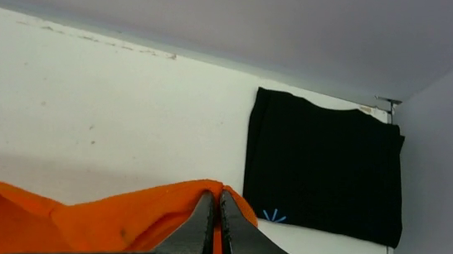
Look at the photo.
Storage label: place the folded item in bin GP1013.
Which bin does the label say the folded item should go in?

The label says it should go in bin GP1013.

will need to grip the folded black cloth t-shirt at (323, 169), how wide is it

About 11.2 in.

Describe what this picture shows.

A dark gripper is over a crumpled orange cloth on a pale surface, with a folded black cloth lying to the right and grey panels around the edge.

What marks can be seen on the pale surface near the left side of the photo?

It has a few small dark spots and scuffs on it.

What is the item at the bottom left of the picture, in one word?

Cloth

